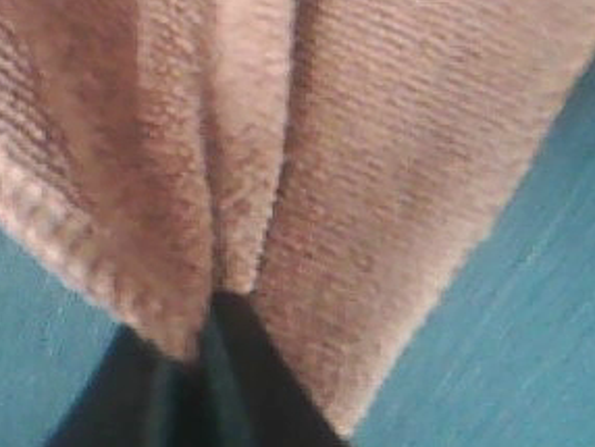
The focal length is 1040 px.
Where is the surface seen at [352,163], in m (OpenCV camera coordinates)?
(0.008, -0.009, 0.157)

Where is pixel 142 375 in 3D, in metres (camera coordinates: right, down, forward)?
(-0.014, 0.014, 0.097)

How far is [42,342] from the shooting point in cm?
23.8

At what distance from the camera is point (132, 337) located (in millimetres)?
105

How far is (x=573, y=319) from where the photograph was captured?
0.674 feet

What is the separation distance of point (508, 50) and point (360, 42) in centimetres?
2.2

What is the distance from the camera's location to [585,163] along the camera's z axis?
187 mm

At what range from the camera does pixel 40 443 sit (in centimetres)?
25.8

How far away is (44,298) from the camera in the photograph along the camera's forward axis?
231mm

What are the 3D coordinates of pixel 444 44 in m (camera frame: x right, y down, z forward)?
(0.021, -0.026, 0.154)

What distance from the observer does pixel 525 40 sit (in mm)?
156

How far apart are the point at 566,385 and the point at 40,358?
11.4 centimetres

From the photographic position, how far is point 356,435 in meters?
0.233

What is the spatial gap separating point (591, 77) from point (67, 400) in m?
0.140

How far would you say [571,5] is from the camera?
0.155 m
